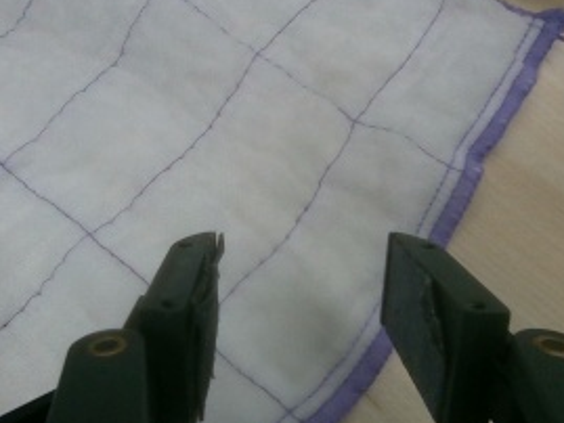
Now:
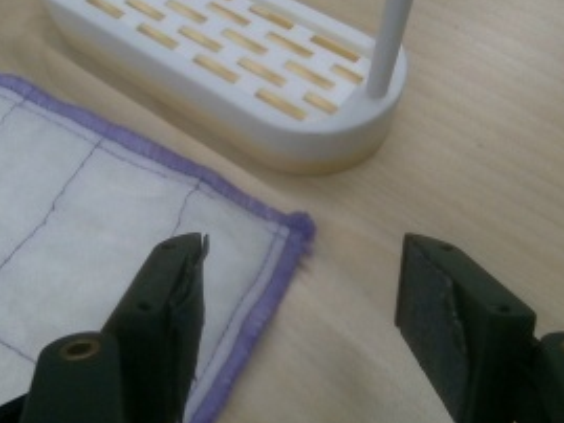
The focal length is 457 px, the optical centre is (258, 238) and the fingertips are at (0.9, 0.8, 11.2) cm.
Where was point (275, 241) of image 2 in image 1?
[530, 30]
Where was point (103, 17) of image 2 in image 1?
out of view
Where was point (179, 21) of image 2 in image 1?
out of view
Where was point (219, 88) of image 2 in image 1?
out of view
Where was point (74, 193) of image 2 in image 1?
out of view
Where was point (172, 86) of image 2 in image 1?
out of view
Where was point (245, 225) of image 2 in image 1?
[502, 16]
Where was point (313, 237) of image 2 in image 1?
out of view
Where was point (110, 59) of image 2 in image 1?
out of view
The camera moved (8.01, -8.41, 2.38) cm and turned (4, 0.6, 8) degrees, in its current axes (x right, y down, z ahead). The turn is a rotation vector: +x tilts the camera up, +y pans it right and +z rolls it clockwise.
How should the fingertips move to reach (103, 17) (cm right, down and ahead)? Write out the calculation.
Same point in image 1: out of view, so can't triangulate
Estimated depth ≈ 17.7 cm
Right of the camera = (x − centre x) × depth ÷ focal length = (103 − 258) × 17.7 ÷ 457 = -6.0 cm
Down from the camera = (y − centre y) × depth ÷ focal length = (17 − 238) × 17.7 ÷ 457 = -8.6 cm
From the fingertips = (right, down, depth) − fingertips = (-6.0, -8.6, 17.7) − (0.9, 0.8, 11.2) = (-6.9, -9.4, 6.5) cm
Between the fingers? no
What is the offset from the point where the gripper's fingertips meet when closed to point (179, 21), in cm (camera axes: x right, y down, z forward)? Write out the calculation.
Same point in image 1: out of view, so can't triangulate
Estimated depth ≈ 19.1 cm
Right of the camera = (x − centre x) × depth ÷ focal length = (179 − 258) × 19.1 ÷ 457 = -3.3 cm
Down from the camera = (y − centre y) × depth ÷ focal length = (21 − 238) × 19.1 ÷ 457 = -9.1 cm
From the fingertips = (right, down, depth) − fingertips = (-3.3, -9.1, 19.1) − (0.9, 0.8, 11.2) = (-4.2, -9.9, 7.9) cm
Between the fingers? no
